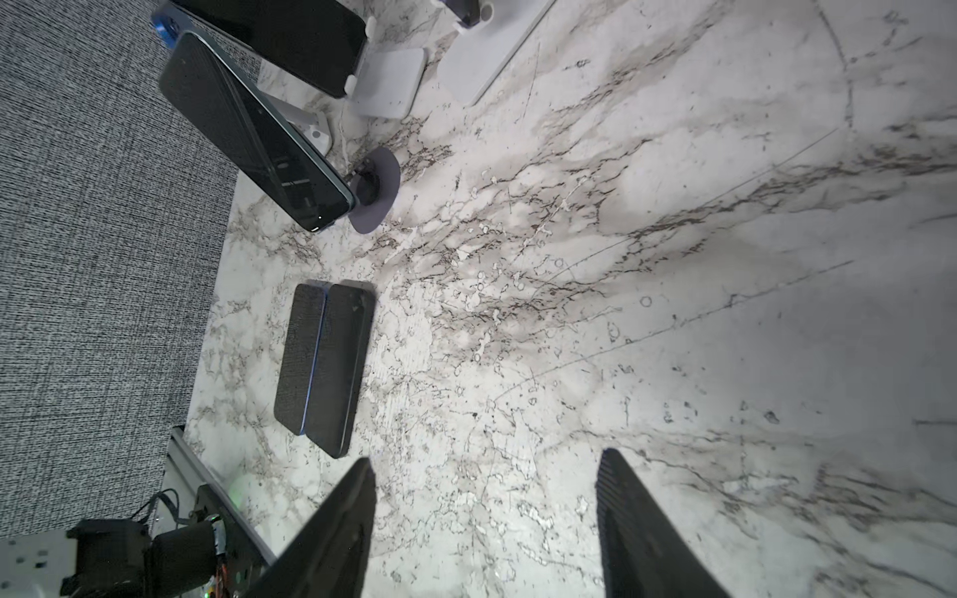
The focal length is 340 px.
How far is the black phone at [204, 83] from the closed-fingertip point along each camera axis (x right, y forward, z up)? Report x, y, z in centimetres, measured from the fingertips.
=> (-18.4, 14.3, 18.6)
